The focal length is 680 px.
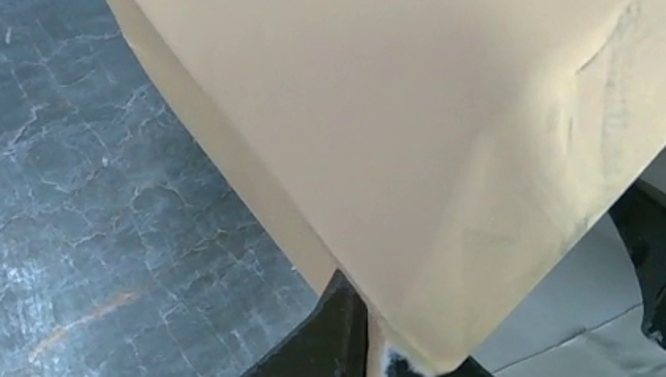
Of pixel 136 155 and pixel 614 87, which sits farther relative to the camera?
pixel 136 155

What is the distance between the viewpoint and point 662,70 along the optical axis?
0.094 metres

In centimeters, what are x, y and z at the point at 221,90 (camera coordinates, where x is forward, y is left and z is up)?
(10.7, 1.7, 1.5)

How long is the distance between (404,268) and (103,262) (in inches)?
10.44

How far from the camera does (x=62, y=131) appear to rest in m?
0.329

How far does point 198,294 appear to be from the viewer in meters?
0.342

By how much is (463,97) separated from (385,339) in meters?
0.036

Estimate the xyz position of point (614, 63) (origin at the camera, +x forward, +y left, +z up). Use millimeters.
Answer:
(95, -40, 18)

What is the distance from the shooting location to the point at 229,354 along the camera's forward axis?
13.56 inches

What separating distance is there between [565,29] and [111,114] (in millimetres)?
277

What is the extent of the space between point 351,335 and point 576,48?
0.173 feet

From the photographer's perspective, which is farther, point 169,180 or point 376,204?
point 169,180

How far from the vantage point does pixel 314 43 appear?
4.16 inches

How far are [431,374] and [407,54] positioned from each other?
0.046 meters

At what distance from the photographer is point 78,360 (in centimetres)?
32.5

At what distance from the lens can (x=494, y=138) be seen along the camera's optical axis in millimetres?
95

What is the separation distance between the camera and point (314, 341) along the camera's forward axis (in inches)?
3.79

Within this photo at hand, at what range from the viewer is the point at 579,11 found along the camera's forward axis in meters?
0.097

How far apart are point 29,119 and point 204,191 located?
86 mm

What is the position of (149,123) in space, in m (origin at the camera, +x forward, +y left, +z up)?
(0.341, 0.089, 0.032)
